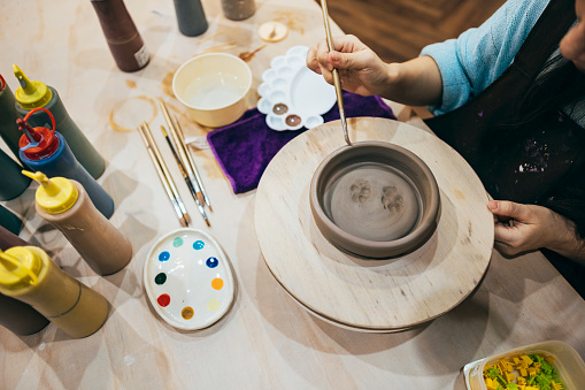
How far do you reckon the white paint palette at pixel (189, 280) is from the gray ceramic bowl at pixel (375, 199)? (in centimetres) roughly 25.7 cm
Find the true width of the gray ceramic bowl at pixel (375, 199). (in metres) Best guess: 0.153 m.
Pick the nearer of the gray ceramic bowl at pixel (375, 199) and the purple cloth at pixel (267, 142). The gray ceramic bowl is the nearer one.
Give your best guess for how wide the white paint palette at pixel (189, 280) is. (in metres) 0.112 m, roughly.
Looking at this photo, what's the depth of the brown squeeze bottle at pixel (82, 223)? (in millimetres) 489 mm from the camera.
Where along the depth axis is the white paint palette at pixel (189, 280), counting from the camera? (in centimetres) Its depth is about 57.2 cm.
